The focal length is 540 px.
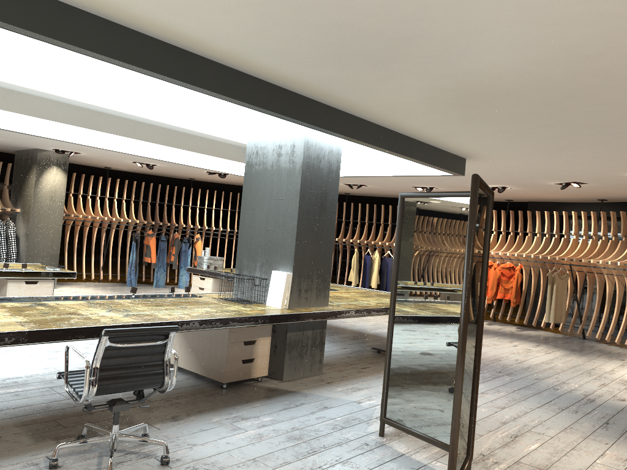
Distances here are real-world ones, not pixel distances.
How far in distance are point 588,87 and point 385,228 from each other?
56.4ft

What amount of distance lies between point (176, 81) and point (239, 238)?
2.48 metres

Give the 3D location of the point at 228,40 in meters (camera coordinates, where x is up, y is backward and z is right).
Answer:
(1.27, -3.72, -0.59)

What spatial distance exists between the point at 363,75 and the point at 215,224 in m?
24.4

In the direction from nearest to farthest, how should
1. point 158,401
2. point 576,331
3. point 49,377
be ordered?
1. point 158,401
2. point 49,377
3. point 576,331

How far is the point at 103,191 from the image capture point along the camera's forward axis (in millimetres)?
19904

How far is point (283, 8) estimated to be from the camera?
3.14 m

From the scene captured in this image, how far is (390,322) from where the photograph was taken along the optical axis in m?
4.19

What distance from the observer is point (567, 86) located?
4.07m

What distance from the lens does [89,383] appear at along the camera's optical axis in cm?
305

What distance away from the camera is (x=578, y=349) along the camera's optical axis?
30.6 feet

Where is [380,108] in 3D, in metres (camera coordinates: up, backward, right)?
(1.12, -5.21, 0.64)

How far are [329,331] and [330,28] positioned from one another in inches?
245

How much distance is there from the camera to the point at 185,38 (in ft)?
12.3

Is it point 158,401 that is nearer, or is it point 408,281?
point 408,281

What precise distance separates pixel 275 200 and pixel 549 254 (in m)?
7.62

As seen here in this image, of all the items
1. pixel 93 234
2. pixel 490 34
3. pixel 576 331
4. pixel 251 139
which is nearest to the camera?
pixel 490 34

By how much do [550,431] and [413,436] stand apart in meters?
1.33

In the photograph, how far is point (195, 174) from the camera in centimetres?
1309

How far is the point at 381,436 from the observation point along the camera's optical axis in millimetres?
4171

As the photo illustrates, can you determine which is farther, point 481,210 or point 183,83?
point 183,83

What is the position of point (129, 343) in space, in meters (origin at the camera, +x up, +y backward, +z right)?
(-0.70, -3.20, -1.09)

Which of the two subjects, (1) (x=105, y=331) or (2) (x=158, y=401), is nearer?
(1) (x=105, y=331)
